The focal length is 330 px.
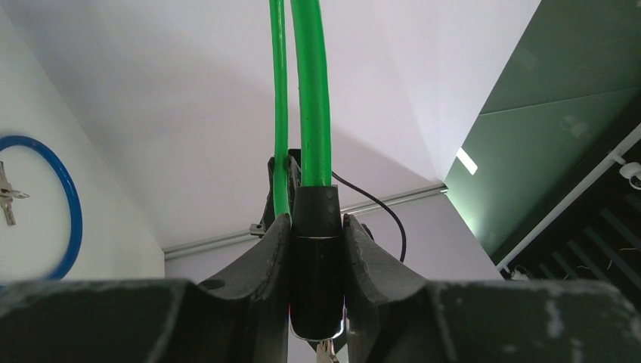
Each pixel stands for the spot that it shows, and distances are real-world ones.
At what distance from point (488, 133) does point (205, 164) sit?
1273 mm

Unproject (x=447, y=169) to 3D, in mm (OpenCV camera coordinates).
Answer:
(430, -47, 1109)

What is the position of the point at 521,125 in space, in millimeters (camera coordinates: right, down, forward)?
(917, -265, 1486)

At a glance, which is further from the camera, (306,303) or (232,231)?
(232,231)

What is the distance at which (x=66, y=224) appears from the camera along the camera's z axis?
443 mm

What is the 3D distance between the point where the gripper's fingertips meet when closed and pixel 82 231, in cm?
49.3

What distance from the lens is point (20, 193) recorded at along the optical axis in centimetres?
35.3

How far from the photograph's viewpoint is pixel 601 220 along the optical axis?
173.4cm

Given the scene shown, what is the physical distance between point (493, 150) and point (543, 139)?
0.898 feet

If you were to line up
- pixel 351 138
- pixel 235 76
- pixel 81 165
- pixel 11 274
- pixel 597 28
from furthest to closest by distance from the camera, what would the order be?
pixel 597 28 > pixel 351 138 > pixel 235 76 > pixel 81 165 > pixel 11 274

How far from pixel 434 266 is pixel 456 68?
0.563m

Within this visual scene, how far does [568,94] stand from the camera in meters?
1.433

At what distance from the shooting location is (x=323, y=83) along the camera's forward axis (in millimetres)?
120

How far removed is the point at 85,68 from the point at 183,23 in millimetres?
169

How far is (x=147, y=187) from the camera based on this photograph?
72.4 cm

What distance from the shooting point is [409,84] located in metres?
0.761

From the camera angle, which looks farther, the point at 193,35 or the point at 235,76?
the point at 235,76

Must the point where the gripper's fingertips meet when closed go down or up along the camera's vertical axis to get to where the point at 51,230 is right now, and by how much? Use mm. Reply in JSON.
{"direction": "down", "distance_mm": 42}

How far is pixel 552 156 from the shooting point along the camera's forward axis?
1725 mm

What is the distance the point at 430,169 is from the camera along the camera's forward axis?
1.073 metres

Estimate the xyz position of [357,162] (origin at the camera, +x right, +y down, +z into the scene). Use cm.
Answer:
(10.1, -5.6, 92.1)

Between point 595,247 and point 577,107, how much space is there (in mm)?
839

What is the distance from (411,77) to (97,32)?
1.982ft

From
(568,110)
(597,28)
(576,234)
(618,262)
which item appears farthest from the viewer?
(576,234)

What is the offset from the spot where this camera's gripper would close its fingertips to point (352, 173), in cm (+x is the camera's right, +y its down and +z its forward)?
(9.0, -4.4, 80.0)

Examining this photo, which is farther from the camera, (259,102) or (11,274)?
(259,102)

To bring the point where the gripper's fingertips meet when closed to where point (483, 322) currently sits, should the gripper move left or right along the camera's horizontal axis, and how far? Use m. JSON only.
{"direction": "right", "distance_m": 0.018}
